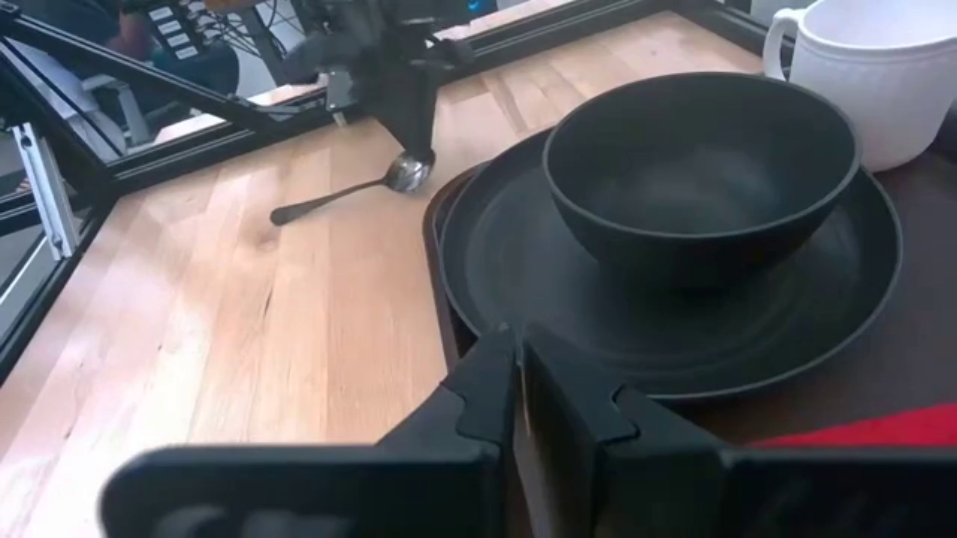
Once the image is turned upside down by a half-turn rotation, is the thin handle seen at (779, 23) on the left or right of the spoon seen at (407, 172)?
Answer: left
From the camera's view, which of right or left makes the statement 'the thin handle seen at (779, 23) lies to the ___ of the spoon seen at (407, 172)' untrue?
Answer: left
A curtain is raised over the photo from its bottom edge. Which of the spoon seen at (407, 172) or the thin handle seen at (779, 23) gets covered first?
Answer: the spoon
